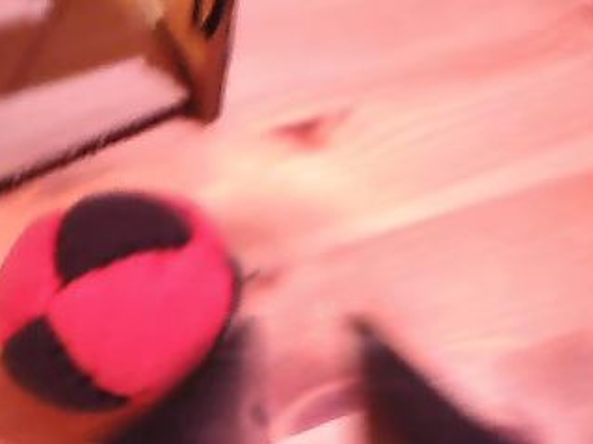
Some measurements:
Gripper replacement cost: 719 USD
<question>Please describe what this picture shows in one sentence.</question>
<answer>A blurry close-up shows a round pink-red and black panelled ball on a pale, pinkish wood-grained surface, with dark gripper tips at the bottom edge and part of a brown object at the upper left.</answer>
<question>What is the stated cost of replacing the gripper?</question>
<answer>719 USD</answer>
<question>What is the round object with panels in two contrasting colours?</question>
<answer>It appears to be a soft ball, such as a footbag or juggling ball.</answer>
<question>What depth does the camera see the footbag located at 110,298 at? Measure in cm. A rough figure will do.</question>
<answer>17 cm.</answer>
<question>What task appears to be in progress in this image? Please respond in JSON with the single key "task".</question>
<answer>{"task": "The gripper appears to be approaching a ball, possibly to pick it up."}</answer>
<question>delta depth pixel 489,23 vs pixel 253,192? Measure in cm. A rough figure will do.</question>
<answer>6 cm.</answer>
